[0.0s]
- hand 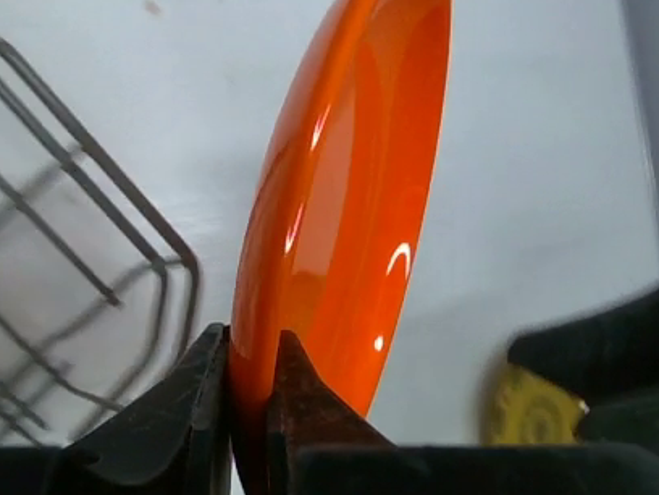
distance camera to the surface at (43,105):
303 mm.
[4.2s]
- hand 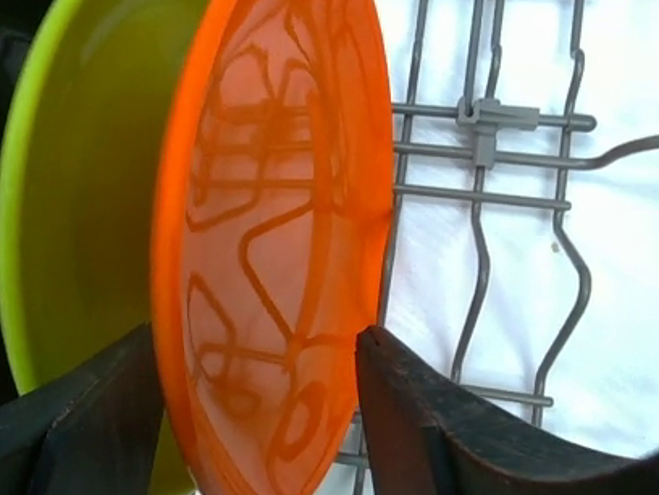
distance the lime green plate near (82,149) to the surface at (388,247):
136 mm.
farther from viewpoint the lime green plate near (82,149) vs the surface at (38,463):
The lime green plate near (82,149).
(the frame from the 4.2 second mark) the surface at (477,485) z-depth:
62 mm.
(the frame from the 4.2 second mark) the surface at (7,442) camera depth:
77 mm.
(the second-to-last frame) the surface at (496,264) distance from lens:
498 mm.
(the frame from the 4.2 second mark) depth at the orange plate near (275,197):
151 mm.
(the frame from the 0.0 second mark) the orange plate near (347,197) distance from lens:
200 mm.
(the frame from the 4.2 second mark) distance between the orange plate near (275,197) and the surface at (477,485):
100 mm.
